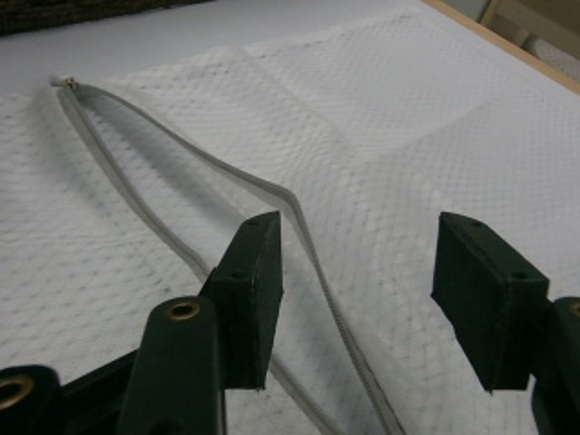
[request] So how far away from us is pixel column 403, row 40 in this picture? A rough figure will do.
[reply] The distance between the lens and pixel column 403, row 40 is 33 cm.
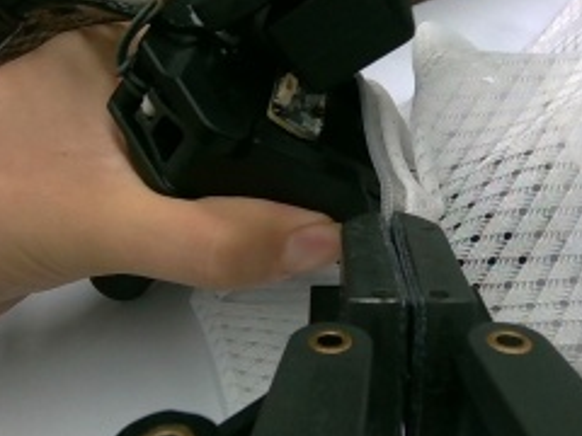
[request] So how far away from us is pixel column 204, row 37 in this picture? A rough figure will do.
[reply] The distance between the lens and pixel column 204, row 37 is 13 cm.
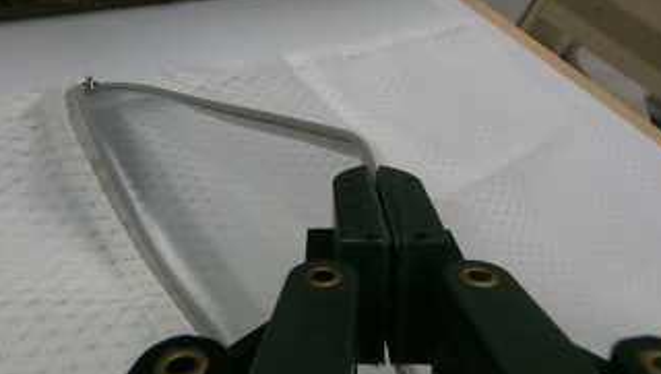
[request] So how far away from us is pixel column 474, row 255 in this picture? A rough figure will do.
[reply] The distance between the lens and pixel column 474, row 255 is 21 cm.
